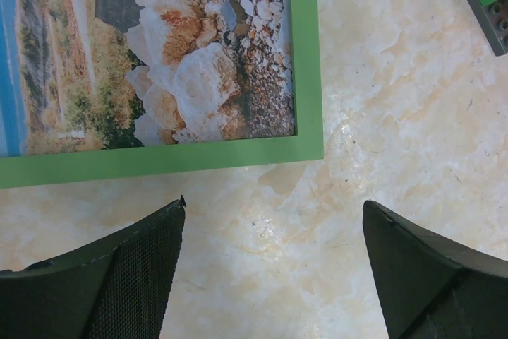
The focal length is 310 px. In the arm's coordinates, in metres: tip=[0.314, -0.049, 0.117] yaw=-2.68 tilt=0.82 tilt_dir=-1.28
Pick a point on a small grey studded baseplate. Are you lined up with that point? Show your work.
Small grey studded baseplate: pixel (506, 25)
Going straight down, the gripper lands at: (251, 185)
Offset right in the picture ≈ 0.226 m
Offset up in the picture ≈ 0.140 m
Picture right, in the arm's axes = (cos(yaw), sin(yaw)) = (cos(-2.68), sin(-2.68)) = (-0.895, -0.445)
Picture up, in the arm's axes = (-sin(yaw), cos(yaw)) = (0.445, -0.895)
Move = offset right × picture right + offset up × picture up = 0.226 × (-0.895, -0.445) + 0.140 × (0.445, -0.895) = (-0.140, -0.226) m
Target = tip + move = (0.314, -0.049) + (-0.140, -0.226) = (0.174, -0.275) m
Length of the move = √((-0.140)² + (-0.226)²) = 0.266 m
Lined up (within 0.02 m)? 0.266 ≥ 0.02, so no
